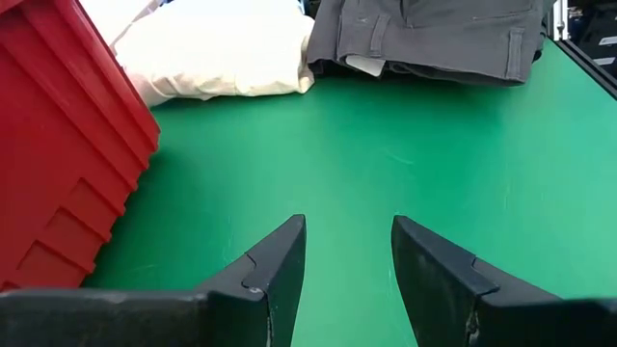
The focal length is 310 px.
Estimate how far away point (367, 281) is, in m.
0.270
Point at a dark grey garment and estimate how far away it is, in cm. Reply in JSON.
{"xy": [468, 41], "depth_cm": 37.7}
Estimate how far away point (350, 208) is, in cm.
32.3
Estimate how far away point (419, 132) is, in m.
0.384
